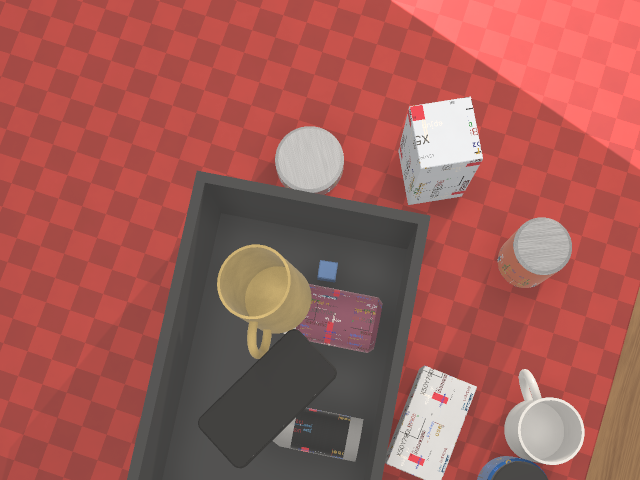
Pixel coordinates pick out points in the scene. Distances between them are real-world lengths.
Prompt: How far is the point at (287, 373) from the point at (531, 247)? Reply in plain English.
Response: About 30.7 cm apart.

Prompt: Tell me how far into the scene the jar at (342, 319) sits, measured from the camera. Reply in plain English.
Response: Approximately 120.5 cm.

Prompt: Has the mug at (261, 290) got more than 70 cm of space between it and the camera?
Response: yes

Prompt: How far is the cube at (327, 271) from where the picture was taken? Reply in plain English.
Response: 126.1 cm, roughly.

Prompt: The phone at (267, 398) is less than 70 cm from camera, true?
Response: no

Prompt: What's the z-distance of the point at (533, 398) from the camera? Reply in plain English.
Response: Depth: 117.9 cm.

Prompt: Roughly how far is the phone at (267, 398) from the mug at (261, 290) in the actual scene? Reply in plain English.
Response: 14.1 cm

Prompt: Identify whichever of the point at (531, 247) and the point at (115, 42) lies farther from the camera. Reply in plain English.
Response: Farther: the point at (115, 42)

